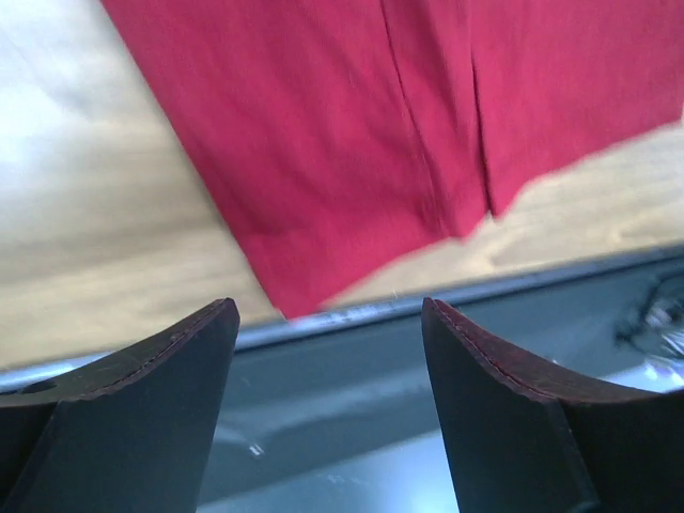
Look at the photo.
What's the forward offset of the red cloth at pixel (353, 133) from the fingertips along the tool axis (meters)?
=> Looks like 0.066 m.
